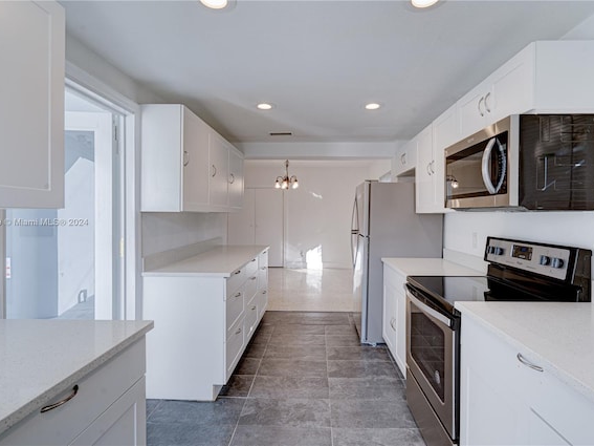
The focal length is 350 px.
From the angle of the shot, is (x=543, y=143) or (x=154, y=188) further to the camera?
(x=154, y=188)

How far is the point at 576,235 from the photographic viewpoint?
1686 mm

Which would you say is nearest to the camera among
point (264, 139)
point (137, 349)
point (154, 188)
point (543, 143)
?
point (137, 349)

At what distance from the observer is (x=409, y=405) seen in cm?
231

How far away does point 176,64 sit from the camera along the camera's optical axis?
84.4 inches

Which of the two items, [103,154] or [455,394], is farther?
[103,154]

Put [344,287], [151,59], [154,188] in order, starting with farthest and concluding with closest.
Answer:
[344,287] > [154,188] > [151,59]

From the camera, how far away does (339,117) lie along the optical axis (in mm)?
3299

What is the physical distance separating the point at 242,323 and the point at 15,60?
233cm

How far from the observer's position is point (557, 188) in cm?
156

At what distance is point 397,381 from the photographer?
8.89ft

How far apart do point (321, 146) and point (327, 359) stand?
8.55 ft

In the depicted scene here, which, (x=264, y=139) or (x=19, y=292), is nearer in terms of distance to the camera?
(x=19, y=292)

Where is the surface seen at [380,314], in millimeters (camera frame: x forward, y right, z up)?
(3421, 822, -897)

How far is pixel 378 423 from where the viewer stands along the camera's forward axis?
7.12 feet

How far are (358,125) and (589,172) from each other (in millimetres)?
2319

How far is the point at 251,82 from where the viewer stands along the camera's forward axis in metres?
2.43

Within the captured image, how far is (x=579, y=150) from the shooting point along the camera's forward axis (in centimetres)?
156

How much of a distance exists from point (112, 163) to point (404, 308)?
2.32 meters

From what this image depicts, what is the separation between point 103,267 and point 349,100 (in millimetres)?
2211

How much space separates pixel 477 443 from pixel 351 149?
357 centimetres

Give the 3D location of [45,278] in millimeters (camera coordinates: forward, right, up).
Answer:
(1823, -1350, -298)

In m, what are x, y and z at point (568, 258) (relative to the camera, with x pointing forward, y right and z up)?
(1.63, 1.26, -0.16)
